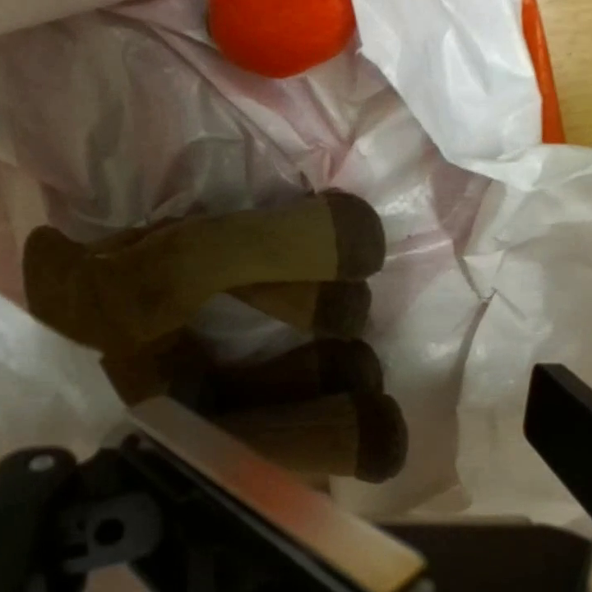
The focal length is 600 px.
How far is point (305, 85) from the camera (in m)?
0.204
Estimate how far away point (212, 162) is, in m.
0.218
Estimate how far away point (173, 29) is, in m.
0.202
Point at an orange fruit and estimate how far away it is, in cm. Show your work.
Pixel: (275, 35)
Edges: (213, 39), (349, 39)
Size in the image = 349 - 213 = 136 px
Physical size: about 4.1 cm
Depth = focal length * physical size / size in the image = 600 * 4.1 / 136 = 18.1 cm
